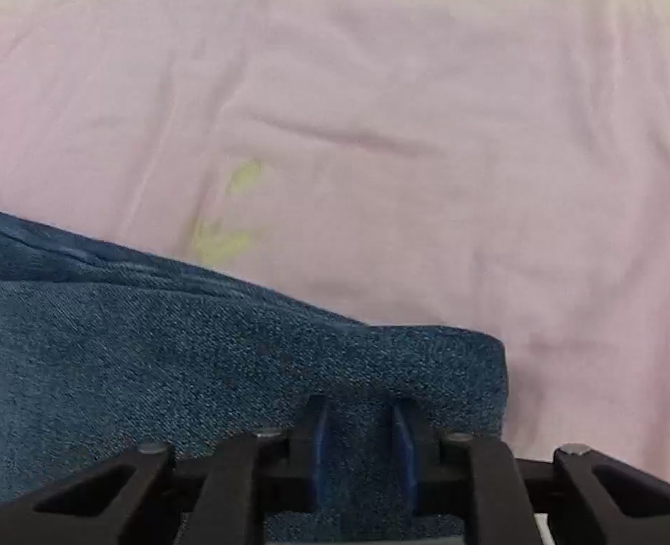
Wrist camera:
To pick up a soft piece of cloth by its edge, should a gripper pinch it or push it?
Pinch
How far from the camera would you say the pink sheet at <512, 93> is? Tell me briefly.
Along the camera's viewing axis, the pink sheet at <512, 93> is 0.229 m out.
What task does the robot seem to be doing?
Folding or handling clothing
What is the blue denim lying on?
A pink sheet
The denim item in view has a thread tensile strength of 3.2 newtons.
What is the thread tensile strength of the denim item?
Its thread tensile strength is 3.2 newtons.
